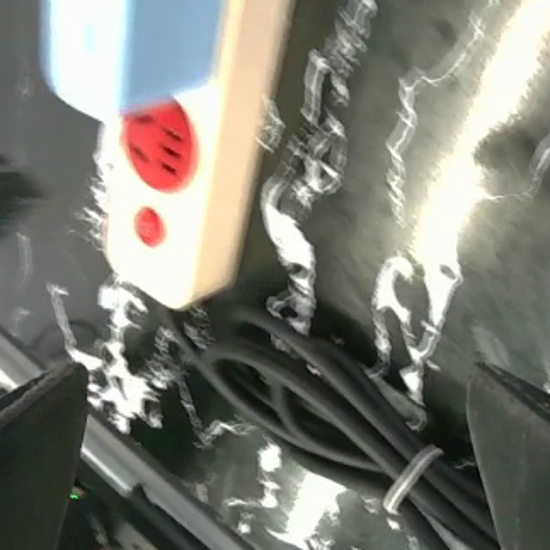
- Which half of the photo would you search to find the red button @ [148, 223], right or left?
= left
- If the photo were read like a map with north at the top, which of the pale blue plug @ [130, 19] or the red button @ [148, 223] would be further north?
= the pale blue plug
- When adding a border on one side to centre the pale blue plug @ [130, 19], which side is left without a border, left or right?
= right
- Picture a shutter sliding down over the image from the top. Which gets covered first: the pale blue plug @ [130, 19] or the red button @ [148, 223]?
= the pale blue plug
